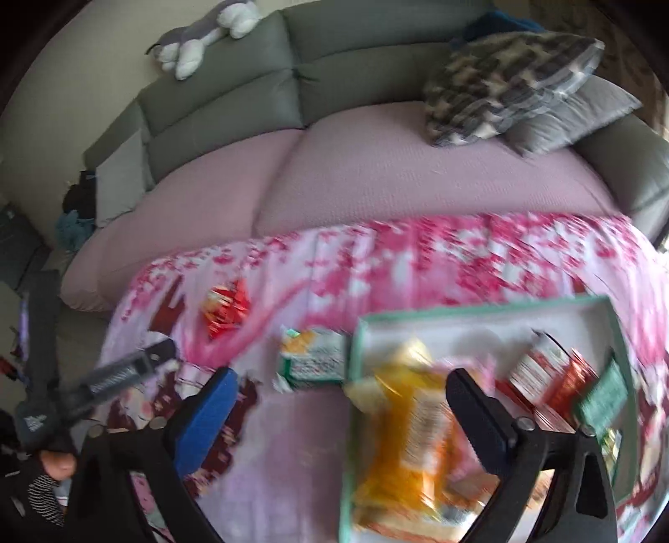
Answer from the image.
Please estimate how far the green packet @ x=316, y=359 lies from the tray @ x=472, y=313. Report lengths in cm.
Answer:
Somewhere around 15.2 centimetres.
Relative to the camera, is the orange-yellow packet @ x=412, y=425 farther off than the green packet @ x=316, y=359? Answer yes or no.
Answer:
No
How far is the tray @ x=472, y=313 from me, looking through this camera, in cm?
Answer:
That's 21.8 centimetres.
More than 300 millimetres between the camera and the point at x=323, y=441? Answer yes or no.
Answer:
No
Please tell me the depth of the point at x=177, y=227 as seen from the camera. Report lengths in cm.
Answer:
Its depth is about 51.7 centimetres.
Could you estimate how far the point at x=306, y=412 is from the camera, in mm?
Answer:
Estimated at 227 millimetres.
